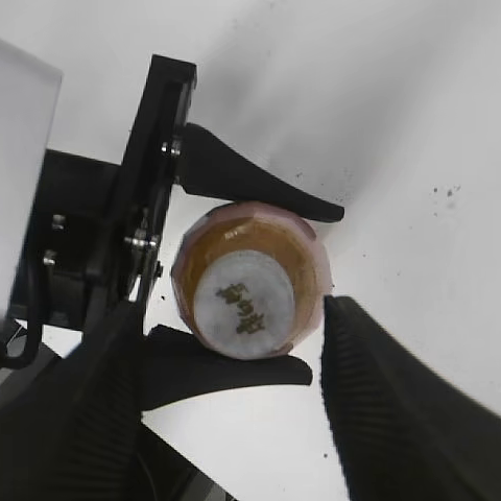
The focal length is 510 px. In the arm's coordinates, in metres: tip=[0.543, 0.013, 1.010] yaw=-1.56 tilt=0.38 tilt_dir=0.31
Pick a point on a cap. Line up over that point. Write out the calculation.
Cap: pixel (245, 295)
Going straight down, the gripper lands at: (240, 321)
Error right in the image ≈ 0.001 m
Error up in the image ≈ 0.007 m
Image right, in the arm's axes = (cos(yaw), sin(yaw)) = (cos(-1.56), sin(-1.56)) = (0.011, -1.000)
Image up, in the arm's axes = (-sin(yaw), cos(yaw)) = (1.000, 0.011)
Move = error right × image right + error up × image up = 0.001 × (0.011, -1.000) + 0.007 × (1.000, 0.011) = (0.007, -0.001) m
New position = tip + move = (0.543, 0.013) + (0.007, -0.001) = (0.550, 0.012) m
Length of the move = √(0.007² + (-0.001)²) = 0.007 m
Lined up to begin with (within 0.02 m)? 0.007 < 0.02, so yes
